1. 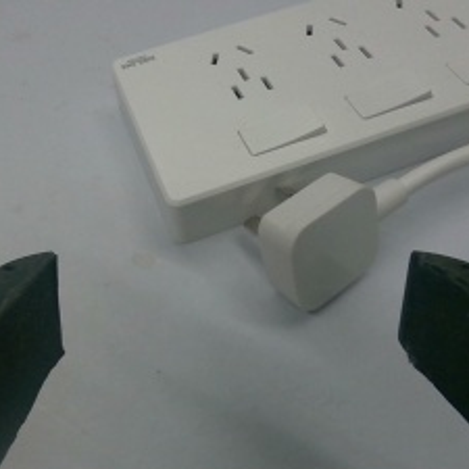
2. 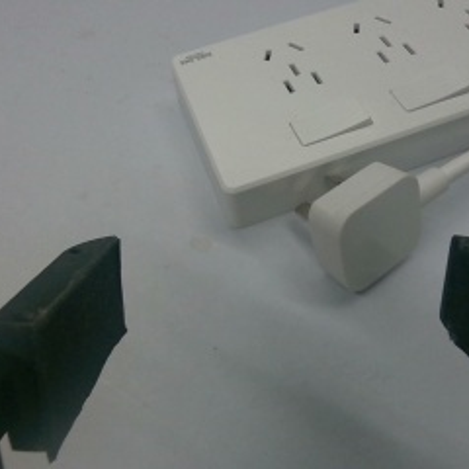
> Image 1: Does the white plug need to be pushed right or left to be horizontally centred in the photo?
left
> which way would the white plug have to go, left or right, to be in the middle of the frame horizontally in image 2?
left
